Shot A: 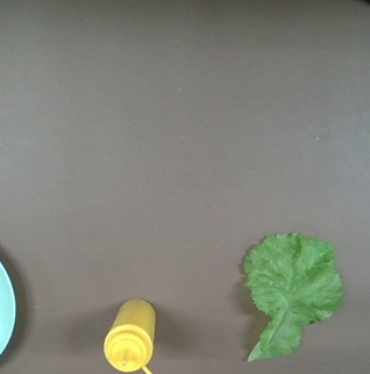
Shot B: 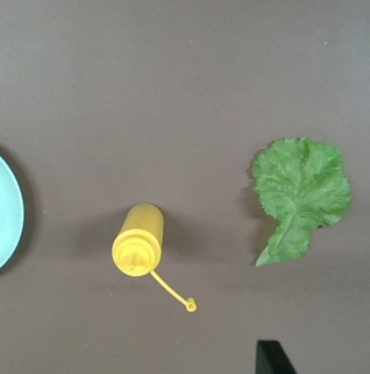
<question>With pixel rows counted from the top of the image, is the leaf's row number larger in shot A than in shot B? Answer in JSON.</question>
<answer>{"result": "yes"}</answer>
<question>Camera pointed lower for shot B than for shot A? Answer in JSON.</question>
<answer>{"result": "yes"}</answer>
